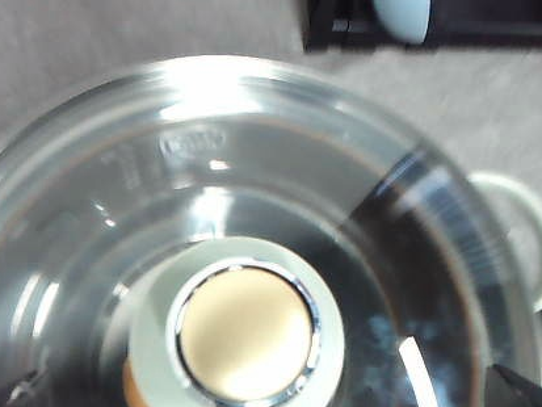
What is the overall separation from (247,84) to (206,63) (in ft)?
0.063

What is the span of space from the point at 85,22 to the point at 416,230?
273 mm

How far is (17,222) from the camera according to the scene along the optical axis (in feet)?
0.781

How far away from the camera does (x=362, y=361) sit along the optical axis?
0.325m

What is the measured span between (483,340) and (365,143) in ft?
0.322

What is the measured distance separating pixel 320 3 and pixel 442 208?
0.585 ft

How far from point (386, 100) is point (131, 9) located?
18.7 cm

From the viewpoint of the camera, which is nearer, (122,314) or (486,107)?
(122,314)

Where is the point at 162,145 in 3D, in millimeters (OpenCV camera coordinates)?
(-48, -25, 263)

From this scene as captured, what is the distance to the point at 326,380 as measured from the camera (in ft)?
0.637

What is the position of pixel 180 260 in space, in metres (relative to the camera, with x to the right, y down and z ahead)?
(-0.029, 0.019, 0.193)

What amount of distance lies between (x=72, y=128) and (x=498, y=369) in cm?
19.0

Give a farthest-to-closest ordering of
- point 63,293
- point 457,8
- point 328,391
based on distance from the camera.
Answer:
point 457,8 → point 63,293 → point 328,391

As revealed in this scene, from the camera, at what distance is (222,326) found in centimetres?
17.3

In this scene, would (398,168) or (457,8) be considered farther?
(457,8)

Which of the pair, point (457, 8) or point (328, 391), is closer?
point (328, 391)

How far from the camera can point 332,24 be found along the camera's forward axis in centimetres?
40.5

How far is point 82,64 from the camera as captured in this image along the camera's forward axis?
0.405 metres

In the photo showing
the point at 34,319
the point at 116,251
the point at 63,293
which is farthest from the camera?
the point at 116,251

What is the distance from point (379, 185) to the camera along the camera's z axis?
27.6cm

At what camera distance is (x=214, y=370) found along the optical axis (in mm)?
169

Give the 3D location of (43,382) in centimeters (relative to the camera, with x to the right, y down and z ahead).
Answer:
(-4.1, 3.2, 10.6)

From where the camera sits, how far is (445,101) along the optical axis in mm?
430
